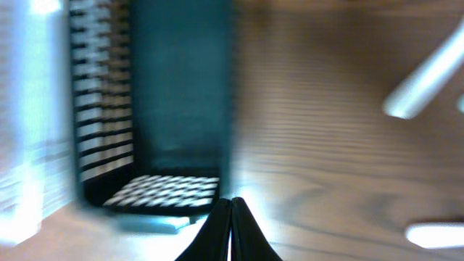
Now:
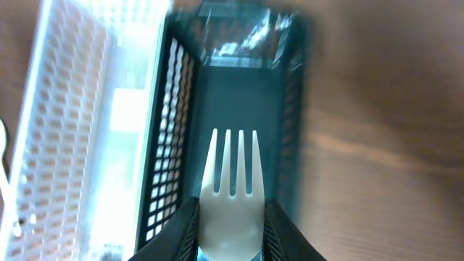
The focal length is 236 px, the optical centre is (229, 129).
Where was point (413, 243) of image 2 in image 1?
[325, 85]
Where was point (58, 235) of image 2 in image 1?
out of view
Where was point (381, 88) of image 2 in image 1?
out of view
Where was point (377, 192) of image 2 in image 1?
[287, 40]
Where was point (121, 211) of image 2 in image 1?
[38, 107]
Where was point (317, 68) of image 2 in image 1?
out of view
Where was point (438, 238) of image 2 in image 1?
[347, 75]
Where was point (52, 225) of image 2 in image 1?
out of view
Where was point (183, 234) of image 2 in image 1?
on the gripper
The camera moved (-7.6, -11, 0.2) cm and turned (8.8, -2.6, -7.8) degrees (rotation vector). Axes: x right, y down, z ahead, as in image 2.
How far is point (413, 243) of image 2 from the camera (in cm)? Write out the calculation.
Same point in image 1: (325, 85)
Lens distortion: small
With the camera's turn undone = (325, 85) rotated by (-8.8, 2.6, 7.8) degrees = (339, 135)
Shift in y = 135 - 243 = -108 px
Pixels from centre = 135 - 129 = 6 px
Depth = (focal length * move down - pixels from centre * move ahead) / shift = (236 * (-11) - 6 * 0.2) / (-108) = (-2596 - 1.2) / (-108) = -2597.2 / (-108) = 24.0 cm
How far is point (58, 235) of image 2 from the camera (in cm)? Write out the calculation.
Same point in image 1: out of view, so can't triangulate
Depth: about 25.2 cm
